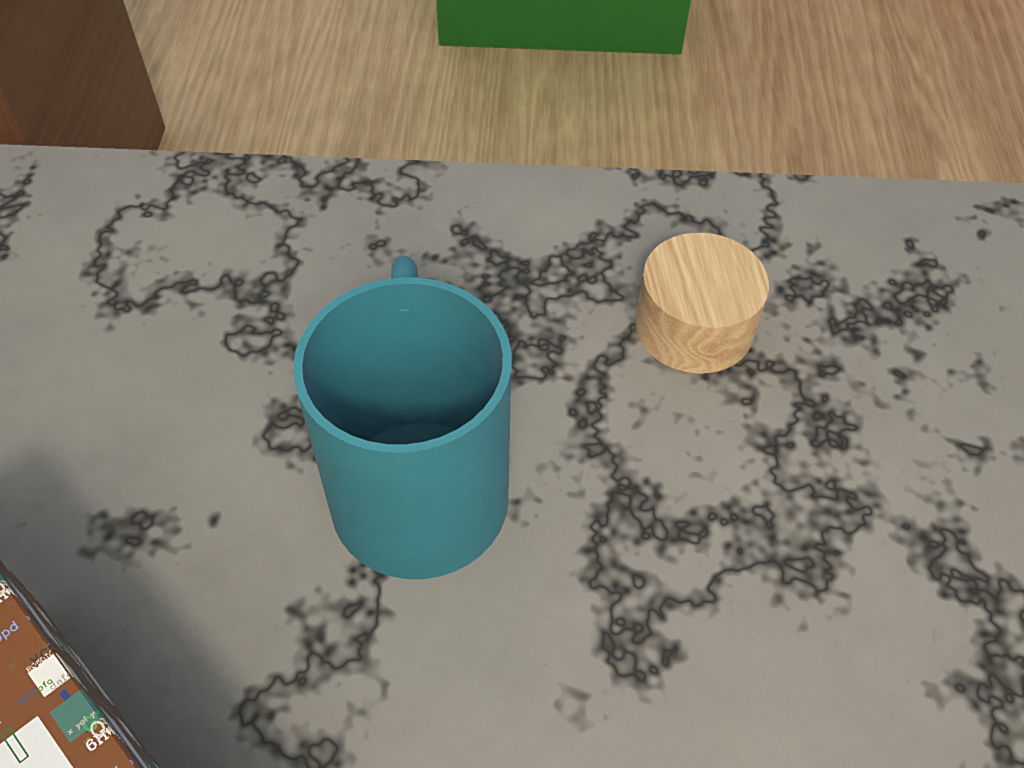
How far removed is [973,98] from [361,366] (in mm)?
1569

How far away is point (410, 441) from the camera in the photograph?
1.459 ft

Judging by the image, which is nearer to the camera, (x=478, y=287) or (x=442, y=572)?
(x=442, y=572)

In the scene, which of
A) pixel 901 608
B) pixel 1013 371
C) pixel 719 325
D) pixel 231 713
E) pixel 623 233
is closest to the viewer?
pixel 231 713

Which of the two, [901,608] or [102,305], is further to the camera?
[102,305]

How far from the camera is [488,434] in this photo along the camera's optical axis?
1.154 ft

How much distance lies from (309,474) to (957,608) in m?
0.267

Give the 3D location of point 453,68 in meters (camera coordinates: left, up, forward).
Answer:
(0.096, 0.516, 1.699)

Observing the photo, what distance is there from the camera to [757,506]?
0.433m

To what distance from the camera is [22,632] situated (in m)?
0.300

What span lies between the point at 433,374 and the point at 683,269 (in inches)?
4.98

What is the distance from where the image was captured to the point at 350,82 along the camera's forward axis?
167.6cm

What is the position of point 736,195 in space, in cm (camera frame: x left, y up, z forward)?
(-11.7, 9.8, 53.9)

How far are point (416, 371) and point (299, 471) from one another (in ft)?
0.230

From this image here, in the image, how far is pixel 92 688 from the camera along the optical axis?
333 millimetres

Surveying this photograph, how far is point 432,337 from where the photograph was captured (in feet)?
1.310

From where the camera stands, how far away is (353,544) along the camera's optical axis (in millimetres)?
406
